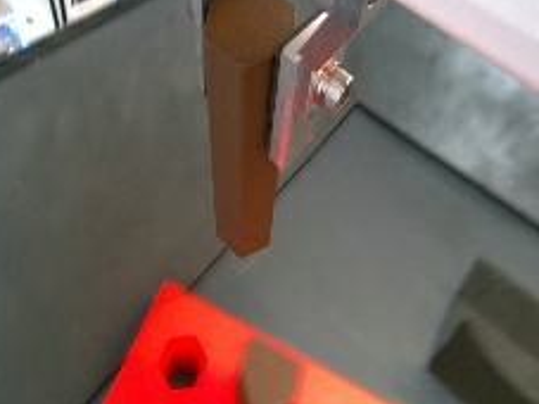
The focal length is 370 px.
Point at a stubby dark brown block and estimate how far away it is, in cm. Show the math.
Pixel: (267, 379)
Endpoints: (238, 388), (295, 395)
Apparent span = sqrt((295 - 238)**2 + (395 - 388)**2) = 57 px
Real span ~ 3.7 cm
Depth = focal length * real span / apparent span = 370 * 3.7 / 57 = 24.0 cm
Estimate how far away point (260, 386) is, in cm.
24.0
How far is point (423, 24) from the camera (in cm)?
52.2
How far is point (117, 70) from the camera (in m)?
0.35
